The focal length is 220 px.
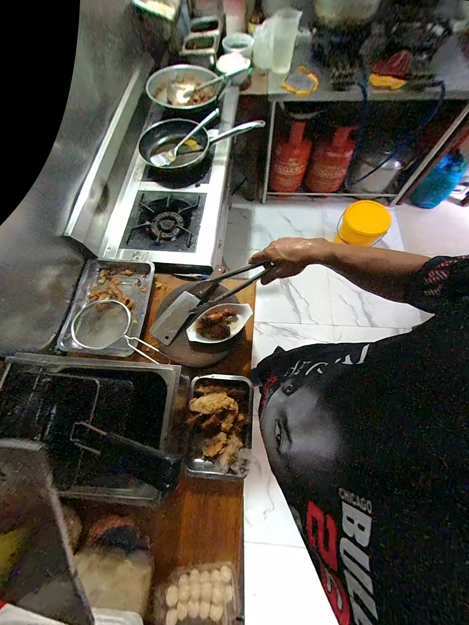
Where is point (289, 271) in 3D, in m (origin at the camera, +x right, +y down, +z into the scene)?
(0.113, -0.083, 0.440)

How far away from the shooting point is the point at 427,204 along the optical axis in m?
1.892

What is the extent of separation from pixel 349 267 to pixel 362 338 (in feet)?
4.323

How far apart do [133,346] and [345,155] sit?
175.8 cm

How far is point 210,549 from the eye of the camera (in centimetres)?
53.1

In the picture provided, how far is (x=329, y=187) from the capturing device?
1794 millimetres

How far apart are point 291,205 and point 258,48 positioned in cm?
101.0

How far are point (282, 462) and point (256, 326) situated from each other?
1.200 metres

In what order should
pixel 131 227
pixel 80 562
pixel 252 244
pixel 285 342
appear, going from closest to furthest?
pixel 80 562 < pixel 131 227 < pixel 285 342 < pixel 252 244

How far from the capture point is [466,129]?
1.414 metres

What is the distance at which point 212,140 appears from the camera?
0.940m

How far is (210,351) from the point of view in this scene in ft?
2.226

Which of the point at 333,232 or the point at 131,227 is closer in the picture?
the point at 131,227

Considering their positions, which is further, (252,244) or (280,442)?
(252,244)

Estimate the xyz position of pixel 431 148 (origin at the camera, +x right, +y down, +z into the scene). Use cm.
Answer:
(143.4, -119.0, 156.5)

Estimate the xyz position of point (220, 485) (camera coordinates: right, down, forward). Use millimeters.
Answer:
(-38, 455, 566)

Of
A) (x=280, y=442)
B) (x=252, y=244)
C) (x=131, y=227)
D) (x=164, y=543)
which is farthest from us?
(x=252, y=244)

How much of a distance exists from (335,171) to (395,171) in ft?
1.648

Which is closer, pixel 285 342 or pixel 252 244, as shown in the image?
pixel 285 342

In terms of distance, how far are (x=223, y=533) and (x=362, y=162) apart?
2090 mm

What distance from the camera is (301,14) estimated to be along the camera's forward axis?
0.941m

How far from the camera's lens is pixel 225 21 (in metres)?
1.165

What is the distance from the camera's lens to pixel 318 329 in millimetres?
1537
